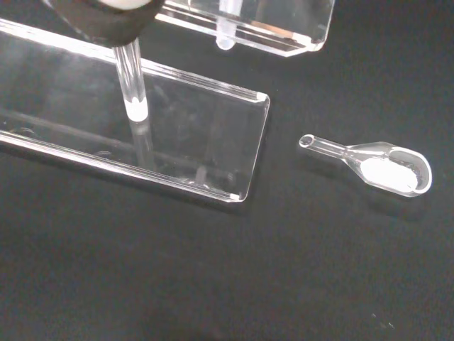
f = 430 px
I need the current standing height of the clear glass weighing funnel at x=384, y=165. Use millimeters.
22 mm
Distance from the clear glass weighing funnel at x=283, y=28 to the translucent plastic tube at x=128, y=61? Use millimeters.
128 mm
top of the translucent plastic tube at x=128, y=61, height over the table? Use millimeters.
95 mm
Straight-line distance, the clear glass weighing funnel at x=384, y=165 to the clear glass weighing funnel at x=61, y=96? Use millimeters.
260 mm
